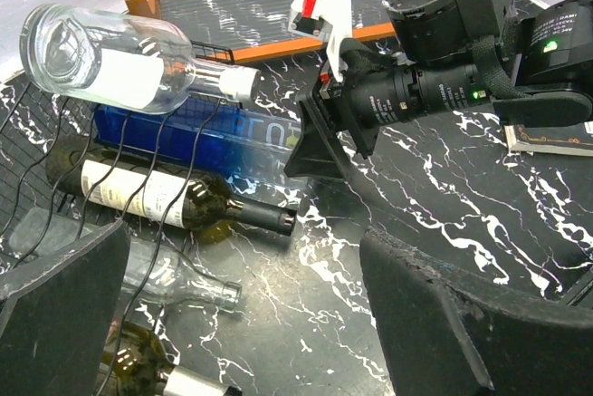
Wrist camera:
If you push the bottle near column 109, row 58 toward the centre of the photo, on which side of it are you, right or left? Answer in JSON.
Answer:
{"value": "left"}
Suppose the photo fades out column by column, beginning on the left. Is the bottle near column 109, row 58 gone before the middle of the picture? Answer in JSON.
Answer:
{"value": "yes"}
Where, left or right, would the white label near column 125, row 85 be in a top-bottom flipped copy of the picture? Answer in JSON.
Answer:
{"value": "left"}
